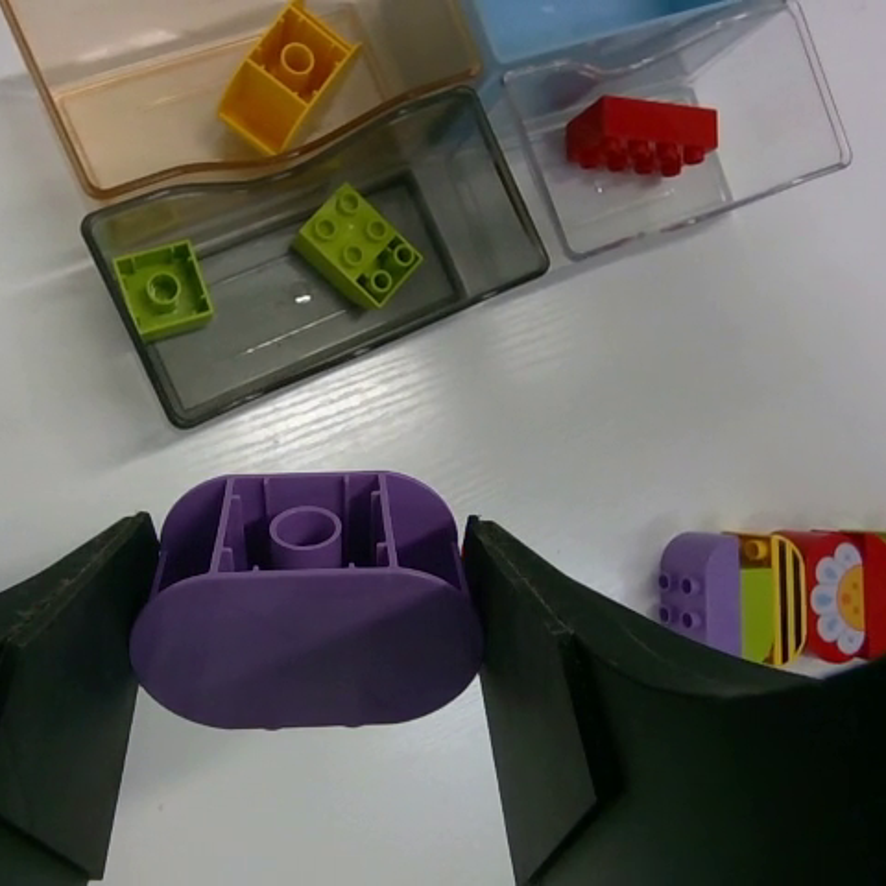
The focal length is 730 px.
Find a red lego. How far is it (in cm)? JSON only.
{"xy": [645, 137], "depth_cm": 33.5}
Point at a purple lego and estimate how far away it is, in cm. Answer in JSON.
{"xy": [309, 604], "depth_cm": 11.7}
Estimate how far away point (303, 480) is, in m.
0.14
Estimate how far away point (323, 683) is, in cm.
12.3
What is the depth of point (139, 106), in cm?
31.1
